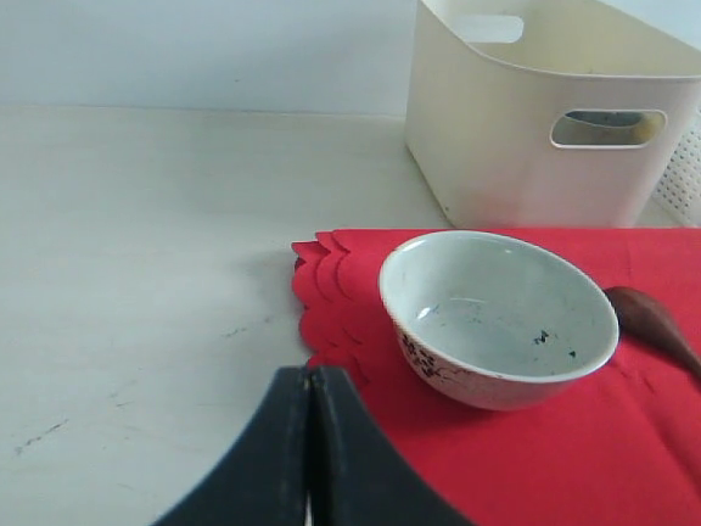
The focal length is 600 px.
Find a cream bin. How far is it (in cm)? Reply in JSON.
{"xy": [555, 107], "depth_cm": 38.0}
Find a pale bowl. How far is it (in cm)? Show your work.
Position in the image: (497, 315)
Edge pixels: (401, 349), (584, 275)
Size in the image = √((584 − 401)² + (349 − 275)²) = 197 px
Actual size ≈ 10.9 cm
Depth = focal length × actual size ÷ size in the image = 600 × 10.9 ÷ 197 = 33.2 cm
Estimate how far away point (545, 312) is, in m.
0.337
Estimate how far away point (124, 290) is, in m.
0.405
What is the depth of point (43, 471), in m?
0.295
